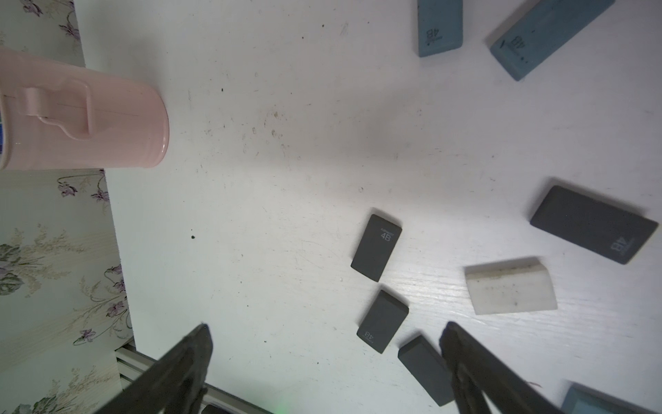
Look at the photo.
1. If columns are counted from the image's right edge, is the dark eraser at x=387, y=314's column number minus the pink cup's negative or positive?
negative
2. Would nudging the pink cup leftward in the camera's view give it more room from the off-white eraser at x=504, y=291?
yes
3. Sweeping your eyes right to left across the picture, which one do you see second, the black eraser at x=382, y=232 or the off-white eraser at x=504, y=291?
the black eraser
